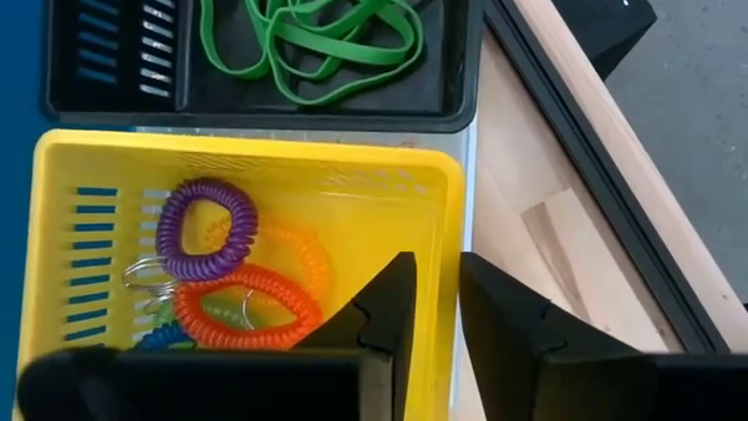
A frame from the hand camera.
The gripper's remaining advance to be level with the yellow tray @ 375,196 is 6cm.
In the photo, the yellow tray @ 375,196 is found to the left of the gripper.
